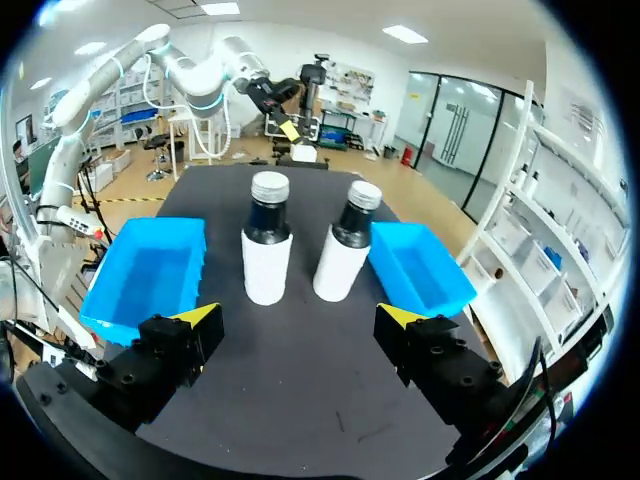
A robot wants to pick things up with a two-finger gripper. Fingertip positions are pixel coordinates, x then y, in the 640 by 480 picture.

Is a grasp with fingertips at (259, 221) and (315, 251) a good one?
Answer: No

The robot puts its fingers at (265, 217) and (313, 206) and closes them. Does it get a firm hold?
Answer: No

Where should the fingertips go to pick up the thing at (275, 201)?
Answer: [[245, 211], [295, 202]]

